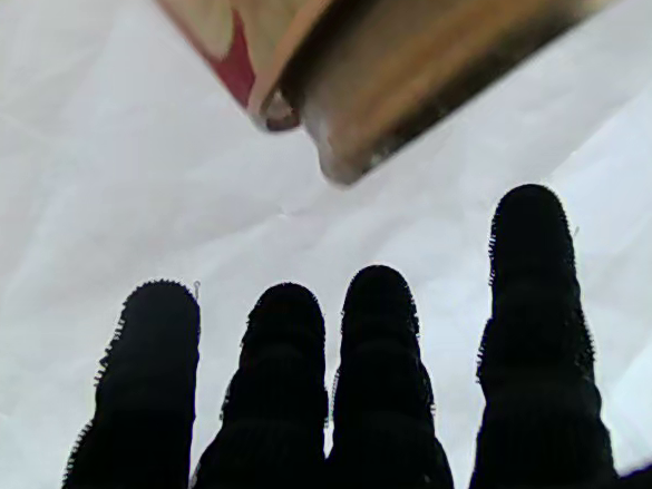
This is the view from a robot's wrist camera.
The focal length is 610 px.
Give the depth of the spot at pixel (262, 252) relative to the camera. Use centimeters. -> Somewhere near 29.5 cm.
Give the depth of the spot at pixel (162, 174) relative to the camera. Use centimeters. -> Somewhere near 29.7 cm.
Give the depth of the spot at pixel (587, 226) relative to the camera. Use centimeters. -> Somewhere near 34.3 cm.
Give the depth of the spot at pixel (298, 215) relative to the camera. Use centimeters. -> Somewhere near 30.6 cm.
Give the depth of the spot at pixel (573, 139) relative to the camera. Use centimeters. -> Somewhere near 35.7 cm.
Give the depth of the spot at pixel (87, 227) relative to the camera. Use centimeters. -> Somewhere near 28.4 cm.
